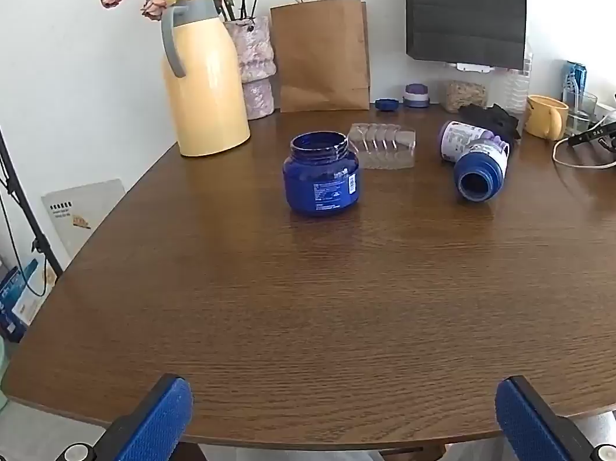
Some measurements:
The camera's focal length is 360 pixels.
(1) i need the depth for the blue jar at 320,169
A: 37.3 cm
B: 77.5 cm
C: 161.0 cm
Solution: A: 37.3 cm
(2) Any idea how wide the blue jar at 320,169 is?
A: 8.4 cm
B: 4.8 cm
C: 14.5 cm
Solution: A: 8.4 cm
